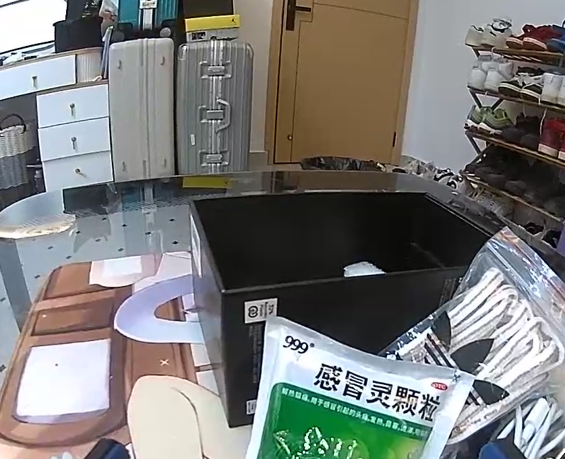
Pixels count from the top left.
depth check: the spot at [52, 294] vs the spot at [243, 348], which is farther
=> The spot at [52, 294].
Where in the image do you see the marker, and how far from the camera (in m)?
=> No marker in this image.
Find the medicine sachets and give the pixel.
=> [357, 418]
